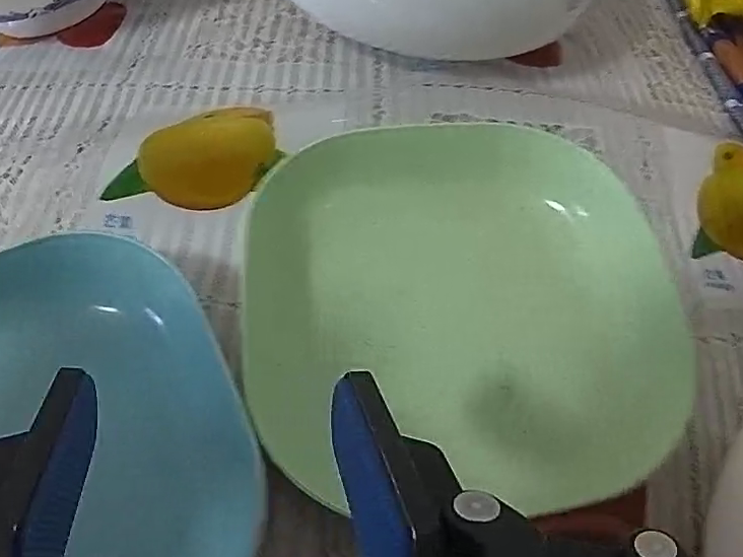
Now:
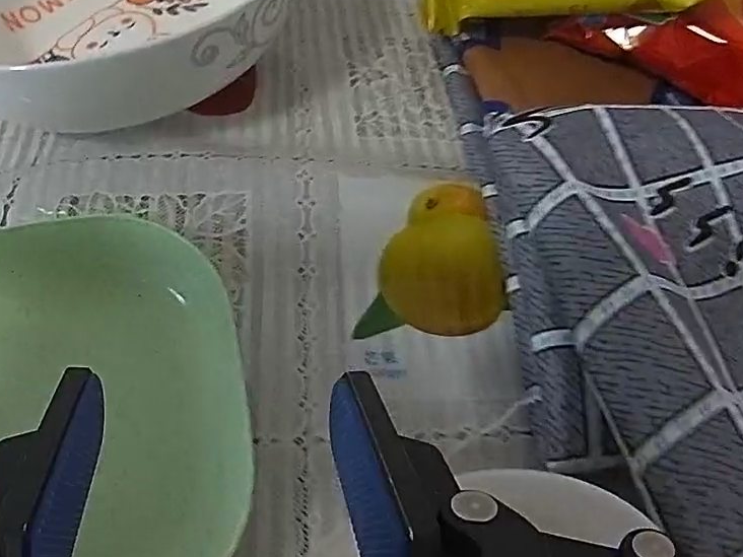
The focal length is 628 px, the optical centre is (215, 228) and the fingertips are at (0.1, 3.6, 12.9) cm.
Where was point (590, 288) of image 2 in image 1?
out of view
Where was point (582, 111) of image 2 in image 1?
out of view
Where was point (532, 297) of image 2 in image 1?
out of view
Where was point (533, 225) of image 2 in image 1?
out of view
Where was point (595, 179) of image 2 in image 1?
out of view
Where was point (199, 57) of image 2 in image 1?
[572, 1]
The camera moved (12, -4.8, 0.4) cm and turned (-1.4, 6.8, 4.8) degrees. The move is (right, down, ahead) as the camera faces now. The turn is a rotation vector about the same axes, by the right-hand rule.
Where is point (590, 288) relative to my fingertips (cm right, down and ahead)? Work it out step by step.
In image 1: out of view, so can't triangulate
Estimated depth ≈ 16.2 cm
Right of the camera ≈ 11.2 cm
Down from the camera ≈ 1.8 cm
From the fingertips = (right, down, depth) − fingertips = (11.2, 1.8, 16.2) − (0.1, 3.6, 12.9) = (11.1, -1.8, 3.3) cm
Between the fingers? no
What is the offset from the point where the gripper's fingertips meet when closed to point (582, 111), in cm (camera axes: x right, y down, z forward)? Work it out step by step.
In image 1: out of view, so can't triangulate
Estimated depth ≈ 21.2 cm
Right of the camera ≈ 14.3 cm
Down from the camera ≈ -4.6 cm
From the fingertips = (right, down, depth) − fingertips = (14.3, -4.6, 21.2) − (0.1, 3.6, 12.9) = (14.2, -8.2, 8.3) cm
Between the fingers? no
